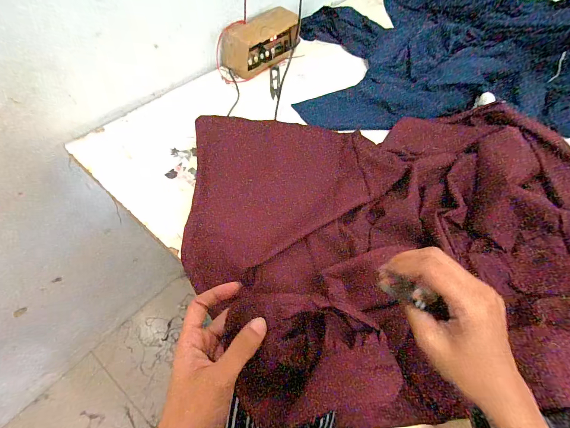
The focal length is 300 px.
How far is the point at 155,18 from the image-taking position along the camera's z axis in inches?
20.07

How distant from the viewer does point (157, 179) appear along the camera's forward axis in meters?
0.49

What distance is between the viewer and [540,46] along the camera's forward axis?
2.374 feet

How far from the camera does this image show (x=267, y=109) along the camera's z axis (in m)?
0.61

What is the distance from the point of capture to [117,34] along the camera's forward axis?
1.561ft

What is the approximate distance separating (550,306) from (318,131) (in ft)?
1.49

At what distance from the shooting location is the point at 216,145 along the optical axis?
51.7 centimetres

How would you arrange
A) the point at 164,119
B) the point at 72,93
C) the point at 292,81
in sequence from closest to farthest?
the point at 72,93, the point at 164,119, the point at 292,81

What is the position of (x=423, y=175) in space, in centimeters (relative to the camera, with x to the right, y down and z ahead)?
(23.3, -6.6, 51.1)

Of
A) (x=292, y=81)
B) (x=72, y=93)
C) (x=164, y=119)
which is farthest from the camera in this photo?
(x=292, y=81)

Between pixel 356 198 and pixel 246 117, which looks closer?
pixel 356 198

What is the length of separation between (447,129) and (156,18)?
22.36 inches

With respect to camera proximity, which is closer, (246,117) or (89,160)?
(89,160)

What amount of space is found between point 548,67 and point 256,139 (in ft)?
2.22

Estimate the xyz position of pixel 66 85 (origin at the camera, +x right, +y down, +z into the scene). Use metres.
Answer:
(-0.348, -0.204, 0.460)

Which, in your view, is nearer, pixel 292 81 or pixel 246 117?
pixel 246 117

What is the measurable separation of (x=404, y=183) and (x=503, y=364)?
0.33 meters

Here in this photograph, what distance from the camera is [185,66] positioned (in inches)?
23.88

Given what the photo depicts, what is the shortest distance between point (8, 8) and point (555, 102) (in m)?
0.96

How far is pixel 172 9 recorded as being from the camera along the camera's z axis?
0.53 meters

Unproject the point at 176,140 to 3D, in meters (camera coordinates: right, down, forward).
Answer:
(-0.201, -0.136, 0.540)

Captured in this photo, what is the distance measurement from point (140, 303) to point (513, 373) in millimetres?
1053

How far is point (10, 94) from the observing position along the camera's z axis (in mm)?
415
